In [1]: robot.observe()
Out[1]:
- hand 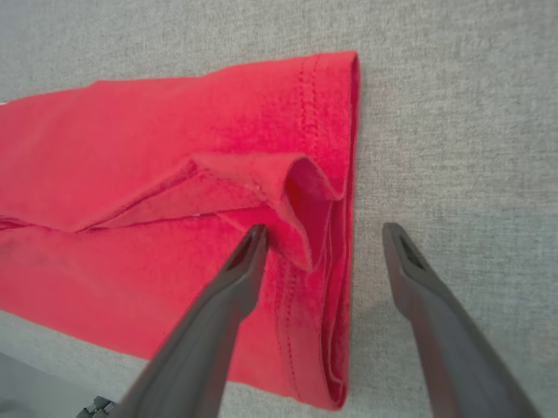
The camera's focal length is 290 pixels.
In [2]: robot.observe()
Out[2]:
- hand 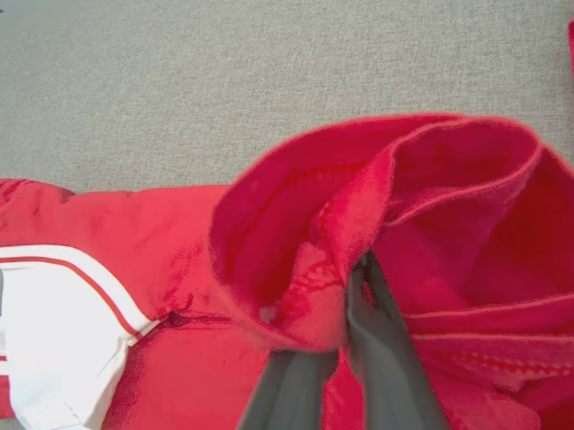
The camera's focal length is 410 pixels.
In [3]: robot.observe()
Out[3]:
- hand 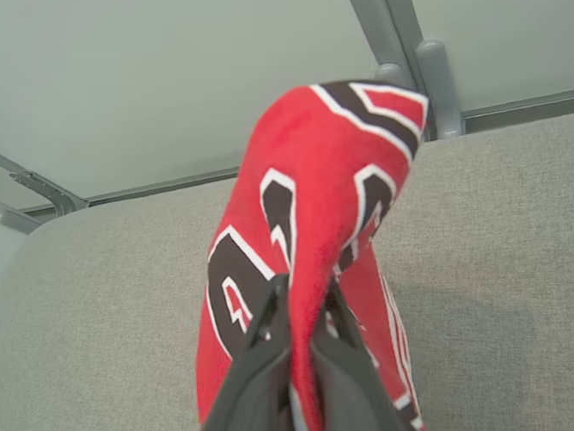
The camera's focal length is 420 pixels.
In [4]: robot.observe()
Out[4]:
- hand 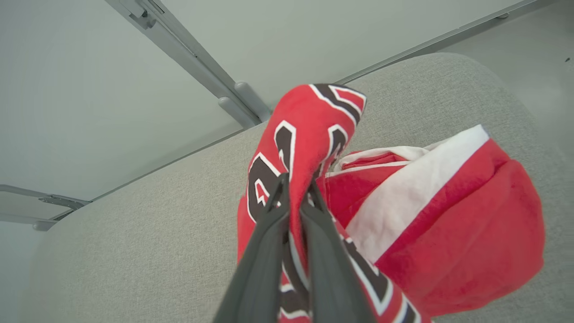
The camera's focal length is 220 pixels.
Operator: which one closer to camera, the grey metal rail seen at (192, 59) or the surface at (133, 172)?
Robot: the grey metal rail seen at (192, 59)
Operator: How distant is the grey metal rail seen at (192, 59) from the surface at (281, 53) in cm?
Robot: approx. 20.4 centimeters
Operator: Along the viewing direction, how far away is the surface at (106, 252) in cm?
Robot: approx. 38.7 centimeters
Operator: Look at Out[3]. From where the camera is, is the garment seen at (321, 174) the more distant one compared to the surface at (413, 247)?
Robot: no
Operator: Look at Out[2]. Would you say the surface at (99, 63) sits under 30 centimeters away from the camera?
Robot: no
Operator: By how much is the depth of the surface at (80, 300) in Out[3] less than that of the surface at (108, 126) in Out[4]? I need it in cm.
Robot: 13.3 centimeters
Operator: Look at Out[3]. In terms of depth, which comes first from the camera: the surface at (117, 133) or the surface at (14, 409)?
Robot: the surface at (14, 409)
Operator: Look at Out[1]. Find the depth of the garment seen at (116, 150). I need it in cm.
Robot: approx. 13.8 centimeters
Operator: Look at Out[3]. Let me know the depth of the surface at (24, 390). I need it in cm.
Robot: approx. 47.3 centimeters
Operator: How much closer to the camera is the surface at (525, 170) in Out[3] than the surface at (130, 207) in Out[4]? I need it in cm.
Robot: 9.5 centimeters
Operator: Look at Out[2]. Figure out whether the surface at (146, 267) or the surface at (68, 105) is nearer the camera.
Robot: the surface at (146, 267)
